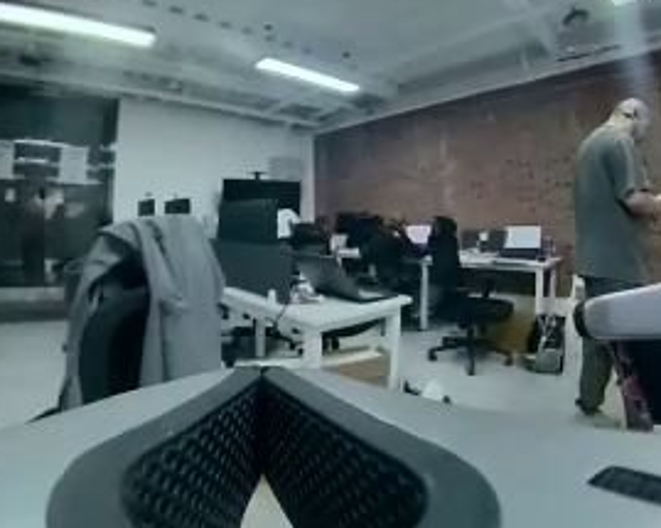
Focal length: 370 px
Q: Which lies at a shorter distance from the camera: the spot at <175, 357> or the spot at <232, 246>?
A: The spot at <175, 357>.
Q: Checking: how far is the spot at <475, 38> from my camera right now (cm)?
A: About 322 cm.
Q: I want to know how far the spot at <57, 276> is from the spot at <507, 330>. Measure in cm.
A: About 466 cm.
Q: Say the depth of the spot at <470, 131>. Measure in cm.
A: About 402 cm.
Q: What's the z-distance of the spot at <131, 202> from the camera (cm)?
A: About 412 cm.
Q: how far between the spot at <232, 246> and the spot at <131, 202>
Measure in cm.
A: About 300 cm.
